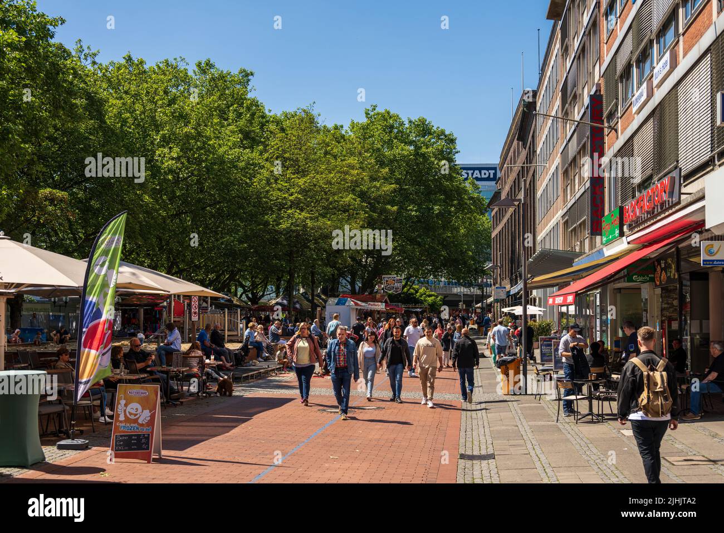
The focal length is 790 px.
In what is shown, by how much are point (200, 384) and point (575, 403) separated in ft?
26.3

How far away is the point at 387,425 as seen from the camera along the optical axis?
14.0 metres

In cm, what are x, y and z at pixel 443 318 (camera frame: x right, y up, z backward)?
(718, -458, -6962)

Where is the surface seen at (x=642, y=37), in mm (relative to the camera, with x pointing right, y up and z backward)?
(7943, 6476, -22422)

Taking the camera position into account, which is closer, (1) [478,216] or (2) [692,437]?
(2) [692,437]

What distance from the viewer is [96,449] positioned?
10852 millimetres

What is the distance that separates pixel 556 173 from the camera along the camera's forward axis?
151 ft

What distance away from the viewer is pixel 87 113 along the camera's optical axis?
29109mm

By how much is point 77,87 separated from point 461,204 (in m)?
36.2

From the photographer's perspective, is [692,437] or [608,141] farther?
[608,141]

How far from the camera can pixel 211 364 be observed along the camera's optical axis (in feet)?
64.7

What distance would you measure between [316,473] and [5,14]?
1878 cm

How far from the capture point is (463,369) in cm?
1758

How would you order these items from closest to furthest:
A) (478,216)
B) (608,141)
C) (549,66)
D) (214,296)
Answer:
(214,296) < (608,141) < (549,66) < (478,216)

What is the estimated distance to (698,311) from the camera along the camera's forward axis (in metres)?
17.9

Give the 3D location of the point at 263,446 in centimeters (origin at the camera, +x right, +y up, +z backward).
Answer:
(-140, -256, -1128)

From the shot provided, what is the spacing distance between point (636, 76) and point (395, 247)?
33.0 metres

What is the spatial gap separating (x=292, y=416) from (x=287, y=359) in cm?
1156

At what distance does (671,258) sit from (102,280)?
13.6 m

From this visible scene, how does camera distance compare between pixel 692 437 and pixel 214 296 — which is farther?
pixel 214 296

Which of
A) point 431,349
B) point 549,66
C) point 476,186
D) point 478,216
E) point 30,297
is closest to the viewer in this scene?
point 431,349

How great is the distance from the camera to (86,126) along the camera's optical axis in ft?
95.0

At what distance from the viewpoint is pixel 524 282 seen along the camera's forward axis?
69.1 ft
